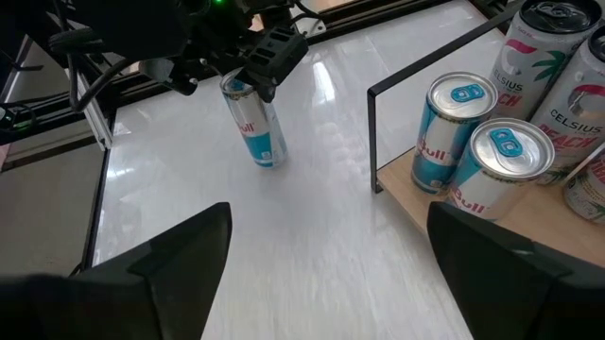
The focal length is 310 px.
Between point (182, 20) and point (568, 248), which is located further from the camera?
point (568, 248)

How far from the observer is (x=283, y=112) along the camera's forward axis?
0.520 meters

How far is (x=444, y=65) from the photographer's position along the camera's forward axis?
0.501m

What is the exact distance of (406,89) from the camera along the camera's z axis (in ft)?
1.613

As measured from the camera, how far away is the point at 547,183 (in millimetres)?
323

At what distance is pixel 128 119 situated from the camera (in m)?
0.596

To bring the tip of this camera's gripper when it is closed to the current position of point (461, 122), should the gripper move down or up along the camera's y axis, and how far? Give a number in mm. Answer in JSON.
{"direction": "up", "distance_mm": 56}

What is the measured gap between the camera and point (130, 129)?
0.578 metres

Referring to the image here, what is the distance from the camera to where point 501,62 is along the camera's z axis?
0.926ft

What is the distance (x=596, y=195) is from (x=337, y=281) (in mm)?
263

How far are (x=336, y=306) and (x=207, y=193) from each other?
247mm

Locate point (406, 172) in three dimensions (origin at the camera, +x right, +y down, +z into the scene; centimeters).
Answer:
(12.7, 0.3, 36.5)

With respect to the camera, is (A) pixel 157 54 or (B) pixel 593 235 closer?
(A) pixel 157 54

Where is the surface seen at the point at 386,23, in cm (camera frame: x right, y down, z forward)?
(16.6, -28.4, 58.9)

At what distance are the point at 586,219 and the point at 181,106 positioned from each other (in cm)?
60.7

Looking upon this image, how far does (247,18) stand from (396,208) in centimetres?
27.8

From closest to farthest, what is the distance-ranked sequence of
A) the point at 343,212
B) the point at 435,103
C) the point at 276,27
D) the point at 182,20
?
the point at 182,20 → the point at 435,103 → the point at 276,27 → the point at 343,212

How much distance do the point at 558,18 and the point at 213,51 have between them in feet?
0.939

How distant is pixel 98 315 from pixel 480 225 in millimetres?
88

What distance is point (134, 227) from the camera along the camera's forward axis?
17.99 inches

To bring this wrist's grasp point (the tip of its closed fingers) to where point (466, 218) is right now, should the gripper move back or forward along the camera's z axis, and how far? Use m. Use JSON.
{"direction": "back", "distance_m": 0.021}

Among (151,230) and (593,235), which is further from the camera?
(151,230)

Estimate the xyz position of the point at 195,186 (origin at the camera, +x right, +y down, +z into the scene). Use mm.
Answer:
(-163, 26, 475)

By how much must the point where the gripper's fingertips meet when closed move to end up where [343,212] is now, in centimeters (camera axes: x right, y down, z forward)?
(4.6, 3.8, 29.3)

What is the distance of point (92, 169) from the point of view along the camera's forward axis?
581 mm

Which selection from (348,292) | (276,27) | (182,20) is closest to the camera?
(182,20)

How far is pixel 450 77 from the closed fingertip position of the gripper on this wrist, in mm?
211
